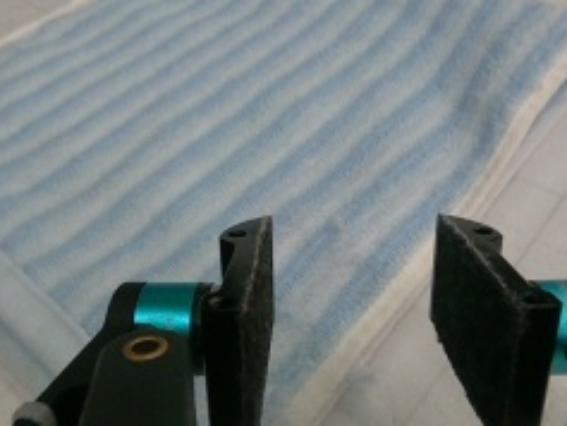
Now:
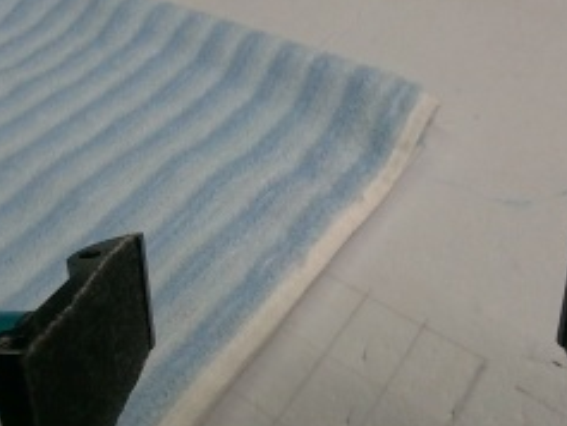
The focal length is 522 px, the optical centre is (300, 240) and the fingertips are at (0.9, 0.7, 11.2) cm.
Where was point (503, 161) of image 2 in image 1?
out of view
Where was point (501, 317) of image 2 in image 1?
out of view
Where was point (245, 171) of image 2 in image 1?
[433, 93]
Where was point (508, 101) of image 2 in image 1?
out of view
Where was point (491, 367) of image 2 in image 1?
out of view
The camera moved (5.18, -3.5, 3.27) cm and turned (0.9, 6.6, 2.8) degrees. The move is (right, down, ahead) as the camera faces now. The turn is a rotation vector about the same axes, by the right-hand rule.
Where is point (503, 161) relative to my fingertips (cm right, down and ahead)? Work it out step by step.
Match in image 1: out of view, so can't triangulate
Estimated depth ≈ 20.1 cm
Right of the camera = (x - centre x) × depth / focal length = (503 - 300) × 20.1 / 522 = 7.8 cm
Down from the camera = (y - centre y) × depth / focal length = (161 - 240) × 20.1 / 522 = -3.0 cm
Offset = (right, down, depth) - fingertips = (7.8, -3.0, 20.1) - (0.9, 0.7, 11.2) = (6.9, -3.7, 8.9) cm
Between the fingers? no
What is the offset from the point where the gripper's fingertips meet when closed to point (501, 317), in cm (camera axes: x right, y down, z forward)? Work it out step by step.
Match in image 1: out of view, so can't triangulate
Estimated depth ≈ 15.8 cm
Right of the camera = (x - centre x) × depth / focal length = (501 - 300) × 15.8 / 522 = 6.1 cm
Down from the camera = (y - centre y) × depth / focal length = (317 - 240) × 15.8 / 522 = 2.3 cm
Offset = (right, down, depth) - fingertips = (6.1, 2.3, 15.8) - (0.9, 0.7, 11.2) = (5.2, 1.6, 4.6) cm
Between the fingers? no
